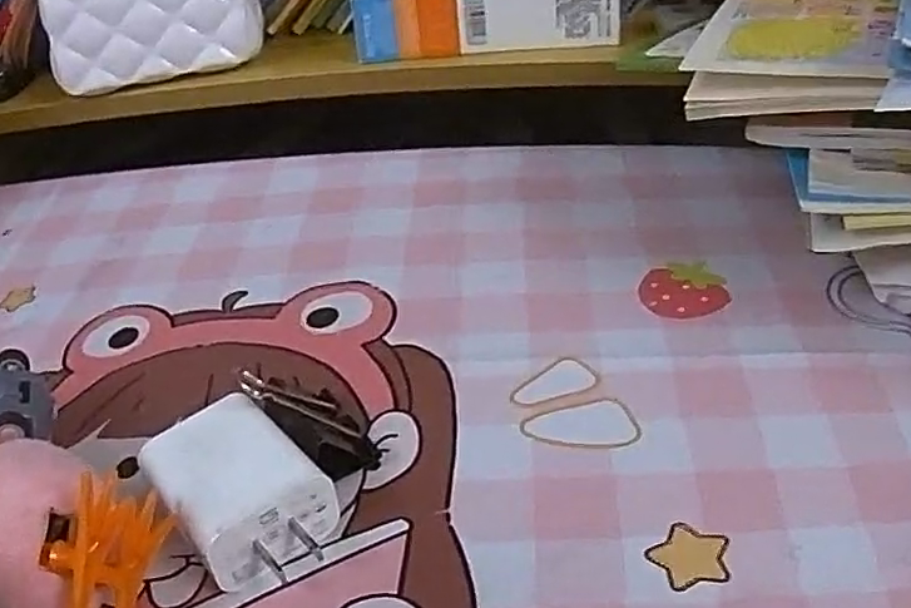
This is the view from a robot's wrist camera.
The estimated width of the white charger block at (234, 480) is 4.2 centimeters.
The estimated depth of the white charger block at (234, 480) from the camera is 27.0 centimeters.
